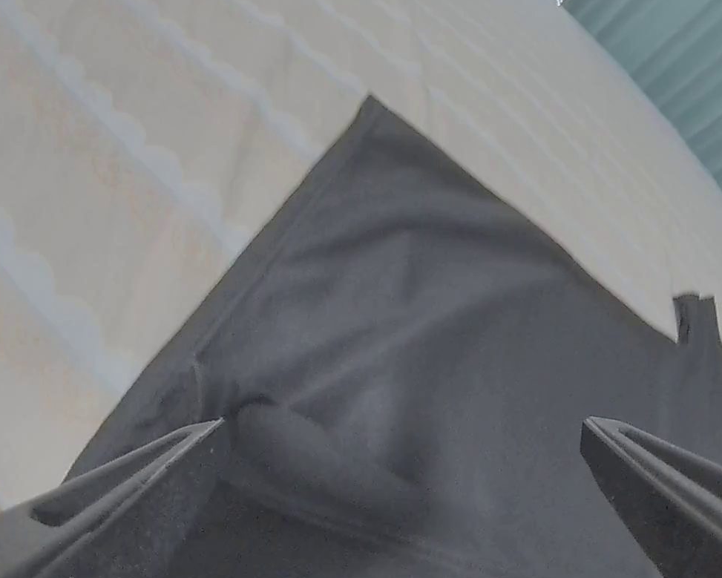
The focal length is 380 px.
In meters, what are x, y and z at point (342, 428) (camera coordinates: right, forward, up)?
(-0.009, 0.162, -0.059)

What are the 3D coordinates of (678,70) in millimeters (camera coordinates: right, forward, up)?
(1169, 988, 792)

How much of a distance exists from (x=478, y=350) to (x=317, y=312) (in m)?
0.094

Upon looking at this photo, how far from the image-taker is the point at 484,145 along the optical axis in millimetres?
303

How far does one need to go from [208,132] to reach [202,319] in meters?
0.104

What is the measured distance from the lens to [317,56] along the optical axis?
259 mm

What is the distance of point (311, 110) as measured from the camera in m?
0.233

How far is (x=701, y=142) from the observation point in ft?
3.617

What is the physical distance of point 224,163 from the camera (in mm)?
191

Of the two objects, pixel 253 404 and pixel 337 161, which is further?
pixel 337 161

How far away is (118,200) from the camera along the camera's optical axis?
0.524 feet

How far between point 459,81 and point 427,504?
353 mm

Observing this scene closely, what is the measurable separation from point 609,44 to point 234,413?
1655 millimetres

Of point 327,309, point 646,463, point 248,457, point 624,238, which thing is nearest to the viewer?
point 646,463

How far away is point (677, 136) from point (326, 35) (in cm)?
117.7

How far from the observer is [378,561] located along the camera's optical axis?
5.70 inches

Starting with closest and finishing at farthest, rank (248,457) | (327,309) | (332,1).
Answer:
(248,457) → (327,309) → (332,1)

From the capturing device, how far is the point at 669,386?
0.284m

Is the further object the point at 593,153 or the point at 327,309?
the point at 593,153

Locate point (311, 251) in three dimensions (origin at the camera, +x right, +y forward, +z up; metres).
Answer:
(-0.025, 0.192, 0.019)

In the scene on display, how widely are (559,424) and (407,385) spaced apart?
0.362ft

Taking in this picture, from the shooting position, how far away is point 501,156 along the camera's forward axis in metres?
0.309

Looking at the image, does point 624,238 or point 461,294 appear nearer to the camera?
point 461,294
